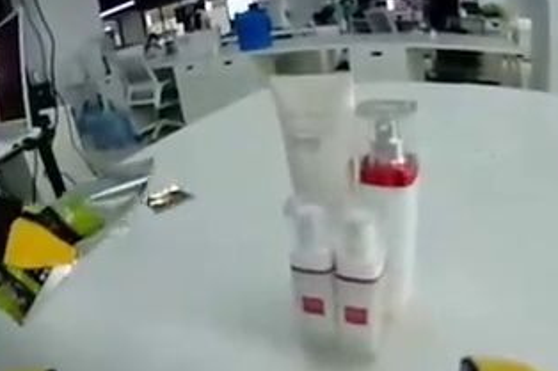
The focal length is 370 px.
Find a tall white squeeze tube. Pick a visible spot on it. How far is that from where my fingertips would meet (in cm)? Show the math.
Where the fingertips would meet: pixel (288, 355), depth ≈ 12.8 cm
Tall white squeeze tube: pixel (315, 103), depth ≈ 23.9 cm
Forward = object depth − fingertip depth = 23.9 − 12.8 = 11.1 cm
Right of the fingertips ≈ 2.7 cm
Down from the fingertips ≈ -12.1 cm
Total distance = √(forward² + right² + down²) = √(11.1² + 2.7² + (-12.1)²) = 16.6 cm
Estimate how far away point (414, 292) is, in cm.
29.7
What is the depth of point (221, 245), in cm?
41.6
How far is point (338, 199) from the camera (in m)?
0.261
